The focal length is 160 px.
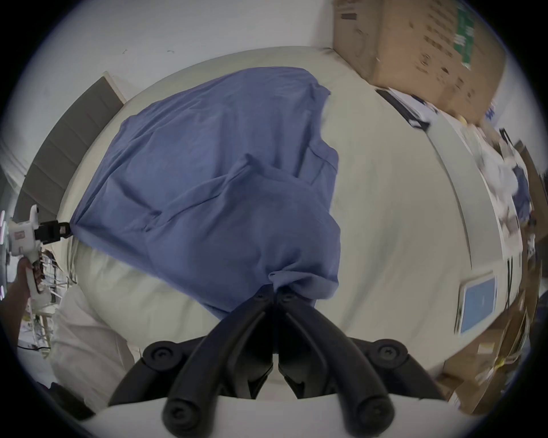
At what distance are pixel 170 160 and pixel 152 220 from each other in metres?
0.095

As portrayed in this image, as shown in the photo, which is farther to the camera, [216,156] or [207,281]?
[216,156]

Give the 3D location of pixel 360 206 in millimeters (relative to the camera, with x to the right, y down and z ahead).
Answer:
(94, -15, 160)

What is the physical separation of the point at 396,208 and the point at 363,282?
0.096 m

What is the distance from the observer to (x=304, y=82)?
0.863ft

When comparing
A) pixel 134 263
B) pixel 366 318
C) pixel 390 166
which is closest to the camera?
pixel 366 318

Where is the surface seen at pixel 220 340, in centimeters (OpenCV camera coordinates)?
(-2.2, 4.9, 5.1)

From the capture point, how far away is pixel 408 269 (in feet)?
0.420

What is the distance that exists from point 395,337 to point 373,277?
0.073 metres

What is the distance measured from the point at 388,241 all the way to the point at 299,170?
0.415 feet

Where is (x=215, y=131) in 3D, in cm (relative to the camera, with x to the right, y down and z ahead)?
(-8.9, -13.3, 21.2)

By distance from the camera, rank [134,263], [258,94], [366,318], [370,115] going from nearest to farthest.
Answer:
[366,318], [134,263], [370,115], [258,94]

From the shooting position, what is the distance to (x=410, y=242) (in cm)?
13.8

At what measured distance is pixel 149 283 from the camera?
0.148 metres

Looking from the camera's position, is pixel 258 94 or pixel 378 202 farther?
pixel 258 94

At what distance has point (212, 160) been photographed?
19.3 cm

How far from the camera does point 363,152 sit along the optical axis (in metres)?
0.186

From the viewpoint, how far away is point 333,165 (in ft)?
0.591

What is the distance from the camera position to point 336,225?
5.98 inches

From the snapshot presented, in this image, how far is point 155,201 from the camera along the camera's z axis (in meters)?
0.180

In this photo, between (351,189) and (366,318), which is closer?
(366,318)

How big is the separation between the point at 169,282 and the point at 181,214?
3.04 inches

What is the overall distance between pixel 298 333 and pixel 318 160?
0.583ft
